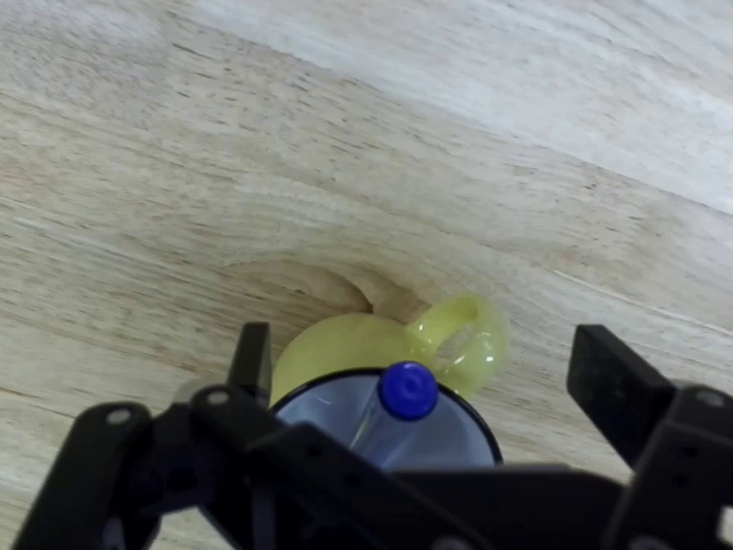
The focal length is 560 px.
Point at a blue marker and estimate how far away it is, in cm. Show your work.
Position in the image: (410, 391)
Endpoints: (369, 400), (414, 422)
Size in the image = √((414 − 369)² + (422 − 400)²) = 50 px
Actual size ≈ 1.6 cm
Distance from the camera = focal length × actual size ÷ size in the image = 560 × 1.6 ÷ 50 = 17.9 cm
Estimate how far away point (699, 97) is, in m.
0.252
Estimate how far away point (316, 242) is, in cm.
26.8
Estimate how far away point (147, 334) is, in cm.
27.9
